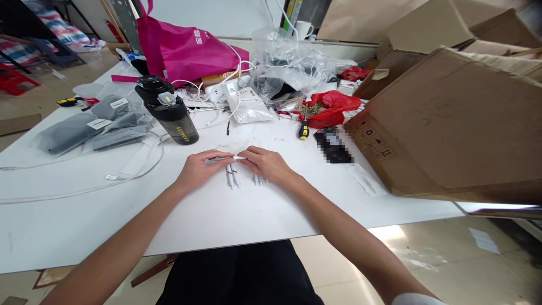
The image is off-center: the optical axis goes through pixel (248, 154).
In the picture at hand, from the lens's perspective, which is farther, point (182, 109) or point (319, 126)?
point (319, 126)

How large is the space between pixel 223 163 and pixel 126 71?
716 millimetres

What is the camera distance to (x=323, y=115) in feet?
1.543

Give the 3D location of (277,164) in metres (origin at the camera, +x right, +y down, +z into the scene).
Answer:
(0.066, 0.032, 0.306)

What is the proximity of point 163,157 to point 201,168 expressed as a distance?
0.176 meters

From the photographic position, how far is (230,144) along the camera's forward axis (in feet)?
1.429

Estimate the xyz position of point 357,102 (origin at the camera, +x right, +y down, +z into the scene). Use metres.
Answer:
(0.332, -0.209, 0.404)

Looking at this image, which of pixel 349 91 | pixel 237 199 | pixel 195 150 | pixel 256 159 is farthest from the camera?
pixel 349 91

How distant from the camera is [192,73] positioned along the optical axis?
505mm

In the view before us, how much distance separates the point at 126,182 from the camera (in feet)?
1.099

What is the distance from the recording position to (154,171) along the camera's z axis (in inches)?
14.05

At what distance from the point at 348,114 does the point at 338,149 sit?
299mm

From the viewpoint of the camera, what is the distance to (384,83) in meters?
0.455

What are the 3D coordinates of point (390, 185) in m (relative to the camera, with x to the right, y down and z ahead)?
(0.401, 0.115, 0.374)

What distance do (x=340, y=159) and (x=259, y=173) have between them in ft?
0.955

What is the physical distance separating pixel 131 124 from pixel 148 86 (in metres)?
0.250

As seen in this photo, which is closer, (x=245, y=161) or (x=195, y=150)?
(x=245, y=161)

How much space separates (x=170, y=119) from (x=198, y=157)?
15.3cm

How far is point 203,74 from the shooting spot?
538 mm

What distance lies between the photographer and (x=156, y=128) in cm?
45.6

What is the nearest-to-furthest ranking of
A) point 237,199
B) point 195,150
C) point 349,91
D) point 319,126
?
point 237,199 → point 195,150 → point 319,126 → point 349,91

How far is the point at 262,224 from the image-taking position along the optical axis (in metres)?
0.301

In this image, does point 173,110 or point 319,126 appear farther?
point 319,126
